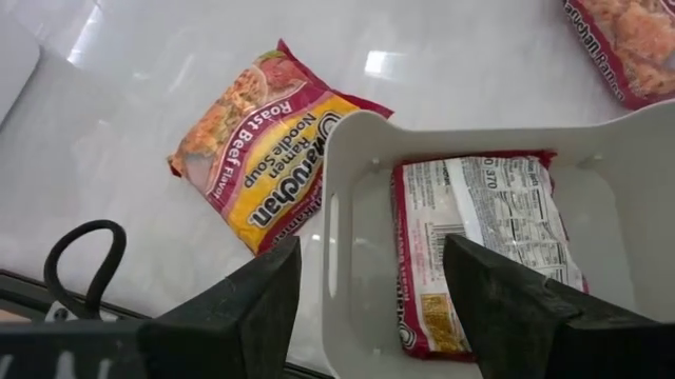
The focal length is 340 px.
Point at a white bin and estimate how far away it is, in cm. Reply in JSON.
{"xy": [613, 170], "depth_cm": 22.8}
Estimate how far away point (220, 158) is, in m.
0.240
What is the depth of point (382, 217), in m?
0.250
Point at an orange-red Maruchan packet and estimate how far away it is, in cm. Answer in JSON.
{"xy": [247, 157], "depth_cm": 24.0}
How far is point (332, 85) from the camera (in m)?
0.283
